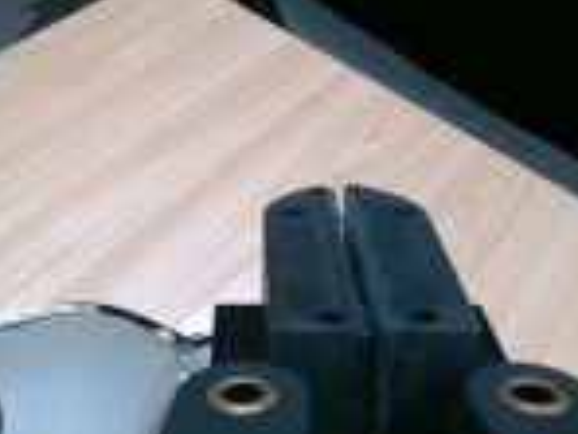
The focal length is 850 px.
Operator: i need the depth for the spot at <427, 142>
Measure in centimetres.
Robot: 44.6 cm.
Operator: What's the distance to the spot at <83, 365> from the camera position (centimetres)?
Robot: 21.8 cm.
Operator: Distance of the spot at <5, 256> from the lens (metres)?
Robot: 0.346 m.
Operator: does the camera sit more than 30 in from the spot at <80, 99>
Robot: No.
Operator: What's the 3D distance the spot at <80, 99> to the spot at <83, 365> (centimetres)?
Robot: 22.9 cm.
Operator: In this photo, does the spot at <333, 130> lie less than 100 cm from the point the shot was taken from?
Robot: Yes.
